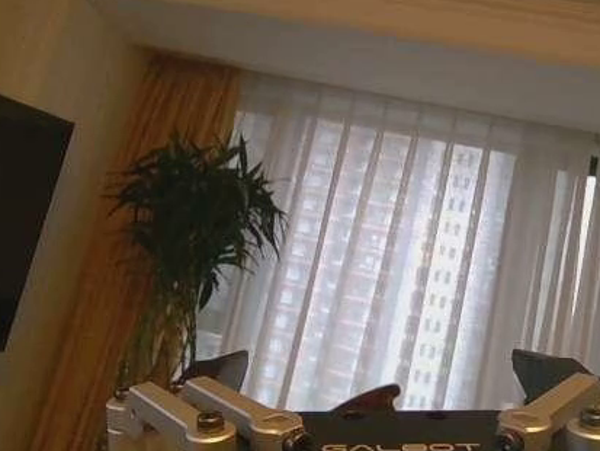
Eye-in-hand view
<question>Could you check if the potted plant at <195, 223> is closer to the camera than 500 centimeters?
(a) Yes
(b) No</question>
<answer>(a)</answer>
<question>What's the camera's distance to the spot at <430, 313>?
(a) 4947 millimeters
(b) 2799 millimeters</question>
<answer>(b)</answer>
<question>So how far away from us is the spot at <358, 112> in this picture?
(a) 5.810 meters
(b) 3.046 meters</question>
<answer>(b)</answer>
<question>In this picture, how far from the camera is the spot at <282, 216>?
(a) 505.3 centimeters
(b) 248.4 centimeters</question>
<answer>(b)</answer>
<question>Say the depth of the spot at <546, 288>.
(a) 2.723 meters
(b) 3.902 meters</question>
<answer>(a)</answer>
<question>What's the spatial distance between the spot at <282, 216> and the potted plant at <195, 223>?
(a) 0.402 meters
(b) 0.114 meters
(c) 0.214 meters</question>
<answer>(a)</answer>
